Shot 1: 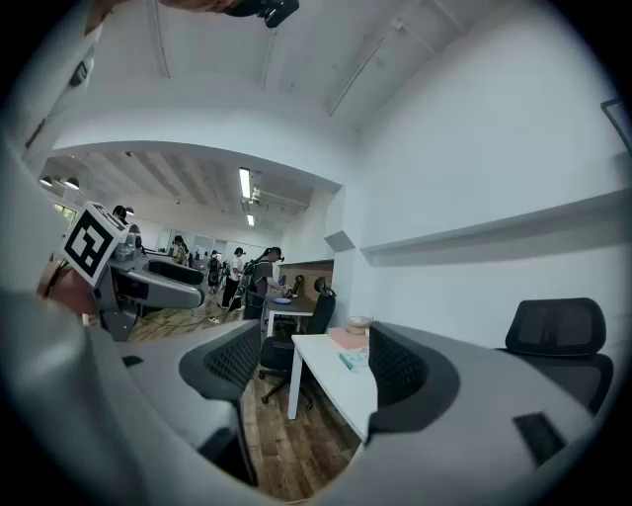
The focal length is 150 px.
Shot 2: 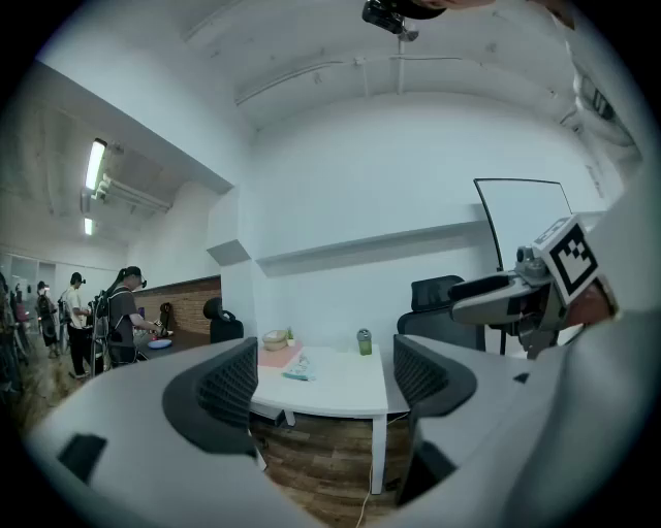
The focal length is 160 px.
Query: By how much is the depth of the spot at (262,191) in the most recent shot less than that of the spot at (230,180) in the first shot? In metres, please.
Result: 2.22 m
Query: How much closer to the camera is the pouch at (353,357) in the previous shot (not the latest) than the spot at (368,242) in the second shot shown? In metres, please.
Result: 0.44 m
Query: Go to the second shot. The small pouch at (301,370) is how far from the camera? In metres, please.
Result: 0.69 m
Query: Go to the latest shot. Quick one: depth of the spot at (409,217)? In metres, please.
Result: 0.92 m
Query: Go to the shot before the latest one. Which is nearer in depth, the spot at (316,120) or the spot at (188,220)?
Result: the spot at (316,120)
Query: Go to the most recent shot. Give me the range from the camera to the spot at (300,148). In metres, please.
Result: 1.24 m
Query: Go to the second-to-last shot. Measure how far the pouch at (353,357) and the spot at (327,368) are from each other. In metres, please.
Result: 0.17 m
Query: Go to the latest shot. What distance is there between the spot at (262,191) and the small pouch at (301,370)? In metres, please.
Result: 1.41 m
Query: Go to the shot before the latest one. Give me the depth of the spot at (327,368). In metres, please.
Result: 0.58 m
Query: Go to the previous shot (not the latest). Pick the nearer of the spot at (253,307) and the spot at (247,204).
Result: the spot at (253,307)
